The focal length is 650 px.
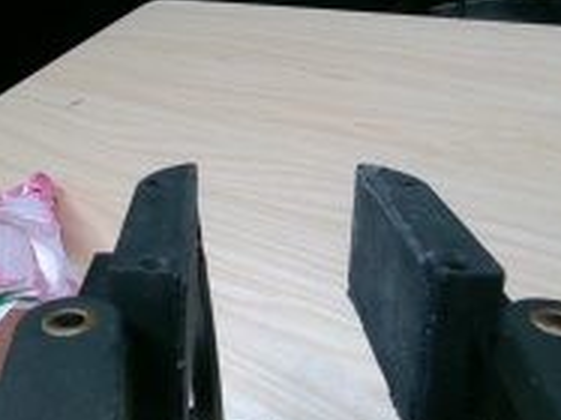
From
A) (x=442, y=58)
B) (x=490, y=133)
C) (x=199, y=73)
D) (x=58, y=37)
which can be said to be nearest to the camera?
(x=490, y=133)

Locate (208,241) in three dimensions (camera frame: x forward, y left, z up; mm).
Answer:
(399, 45, -19)

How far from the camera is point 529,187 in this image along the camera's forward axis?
0.383 metres

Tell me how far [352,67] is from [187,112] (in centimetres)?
13.9

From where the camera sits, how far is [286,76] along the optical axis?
543mm

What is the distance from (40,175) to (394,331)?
0.431 m

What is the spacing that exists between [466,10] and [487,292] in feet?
6.362

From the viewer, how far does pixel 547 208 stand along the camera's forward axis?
0.367 meters

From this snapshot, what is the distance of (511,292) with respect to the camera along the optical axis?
1.073 feet

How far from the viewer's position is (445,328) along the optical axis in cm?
7.8

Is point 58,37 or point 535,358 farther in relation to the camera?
point 58,37

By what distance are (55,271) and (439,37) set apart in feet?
1.215

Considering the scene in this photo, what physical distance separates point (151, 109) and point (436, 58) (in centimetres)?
23.6

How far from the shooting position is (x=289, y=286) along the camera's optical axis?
358 millimetres

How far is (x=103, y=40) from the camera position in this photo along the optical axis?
694 mm

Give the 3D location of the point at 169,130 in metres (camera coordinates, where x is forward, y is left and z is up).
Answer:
(0.512, 0.089, 0.064)

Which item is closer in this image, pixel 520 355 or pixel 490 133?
pixel 520 355

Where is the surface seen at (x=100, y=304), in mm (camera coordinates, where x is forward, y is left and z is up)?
(72, 20, -11)

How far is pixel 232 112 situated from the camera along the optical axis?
1.685 ft

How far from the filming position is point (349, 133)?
0.459 m

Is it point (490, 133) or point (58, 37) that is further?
point (58, 37)

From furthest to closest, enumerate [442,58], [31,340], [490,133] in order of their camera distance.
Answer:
1. [442,58]
2. [490,133]
3. [31,340]

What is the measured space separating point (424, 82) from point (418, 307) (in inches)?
17.16
